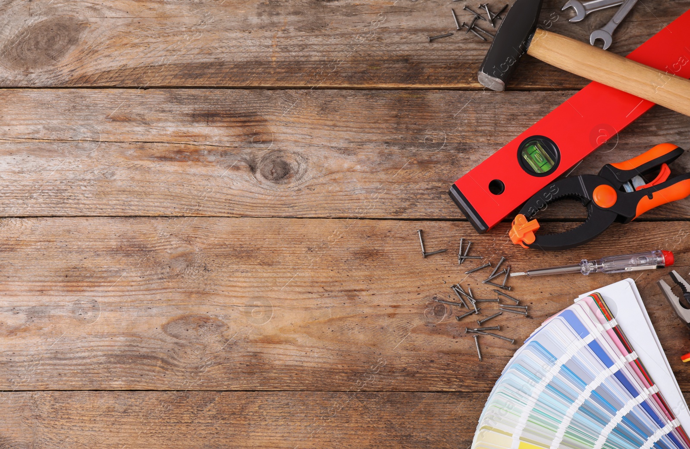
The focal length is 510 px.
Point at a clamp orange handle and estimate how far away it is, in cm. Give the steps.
Position in the image: (646, 156)
Edges: (616, 167), (676, 145)
Size in pixels = √((676 - 616)² + (167 - 145)²) = 64 px
True size ≈ 5.8 cm
Distance from the camera = focal length × true size / size in pixels = 510 × 5.8 / 64 = 46.2 cm
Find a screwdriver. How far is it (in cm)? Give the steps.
Position in the image: (611, 263)
Edges: (510, 274), (672, 258)
Size in pixels = √((672 - 510)² + (274 - 258)²) = 163 px
True size ≈ 14.8 cm
Distance from the camera = focal length × true size / size in pixels = 510 × 14.8 / 163 = 46.3 cm
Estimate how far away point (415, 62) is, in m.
0.503
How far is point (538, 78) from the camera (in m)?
0.497
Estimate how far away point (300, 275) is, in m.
0.481
